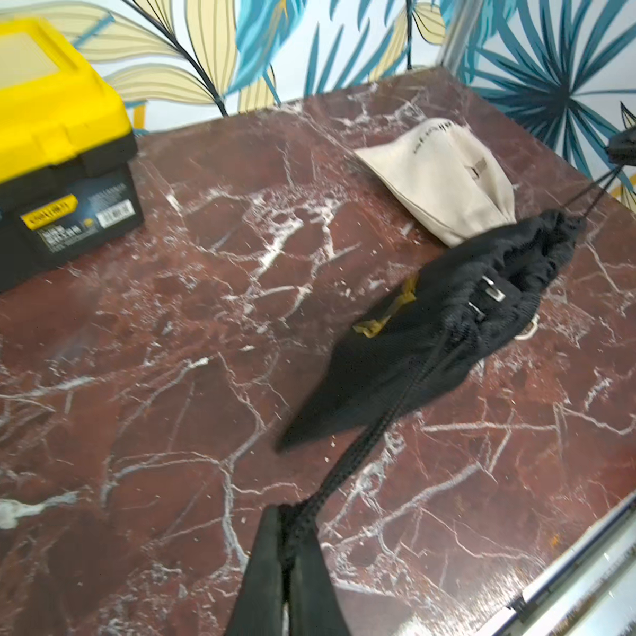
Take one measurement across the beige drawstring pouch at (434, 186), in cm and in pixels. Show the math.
True span ≈ 13.6 cm
Edge pixels: (409, 210), (481, 142)
Apparent span = √((481 - 409)² + (210 - 142)²) = 99 px
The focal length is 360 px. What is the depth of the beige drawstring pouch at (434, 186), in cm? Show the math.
Depth = focal length · true span / apparent span = 360 · 13.6 / 99 = 49.5 cm
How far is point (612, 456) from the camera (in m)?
0.363
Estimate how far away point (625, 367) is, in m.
0.417
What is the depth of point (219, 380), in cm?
37.6
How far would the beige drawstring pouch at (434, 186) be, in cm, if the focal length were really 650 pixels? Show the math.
Depth = focal length · true span / apparent span = 650 · 13.6 / 99 = 89.3 cm
